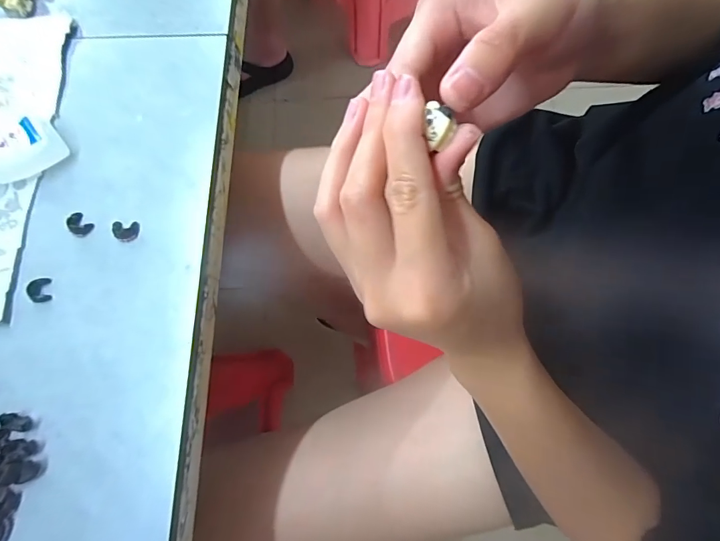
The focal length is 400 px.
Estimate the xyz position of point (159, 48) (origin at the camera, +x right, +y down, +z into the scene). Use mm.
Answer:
(-152, -169, 301)

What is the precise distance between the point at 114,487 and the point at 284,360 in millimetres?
708

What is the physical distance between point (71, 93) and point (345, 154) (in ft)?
0.85

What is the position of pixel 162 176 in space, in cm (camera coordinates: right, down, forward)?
(-13.8, -6.6, 27.6)

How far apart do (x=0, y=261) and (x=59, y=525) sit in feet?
0.56

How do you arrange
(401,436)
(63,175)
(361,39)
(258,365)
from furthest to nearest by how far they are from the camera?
(361,39) > (258,365) > (401,436) > (63,175)

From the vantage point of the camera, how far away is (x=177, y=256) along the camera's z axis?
10.33 inches

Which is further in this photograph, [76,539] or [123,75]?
[123,75]

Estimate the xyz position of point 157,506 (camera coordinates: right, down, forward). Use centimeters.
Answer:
(-11.5, 13.4, 22.5)

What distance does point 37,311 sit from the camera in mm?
255

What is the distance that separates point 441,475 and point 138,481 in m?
0.21

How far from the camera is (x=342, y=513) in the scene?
0.30 metres

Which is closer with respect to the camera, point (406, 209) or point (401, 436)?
point (406, 209)

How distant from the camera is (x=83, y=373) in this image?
24.6cm

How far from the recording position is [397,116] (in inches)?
5.42

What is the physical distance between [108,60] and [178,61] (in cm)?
5.3

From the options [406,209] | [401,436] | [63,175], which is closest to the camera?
[406,209]

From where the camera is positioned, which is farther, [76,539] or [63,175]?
[63,175]

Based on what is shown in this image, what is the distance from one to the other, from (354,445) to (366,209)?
24.3cm

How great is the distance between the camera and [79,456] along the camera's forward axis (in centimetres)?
23.6

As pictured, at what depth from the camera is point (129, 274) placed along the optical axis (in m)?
0.26

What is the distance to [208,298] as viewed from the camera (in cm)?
26.6

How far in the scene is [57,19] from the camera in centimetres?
30.5
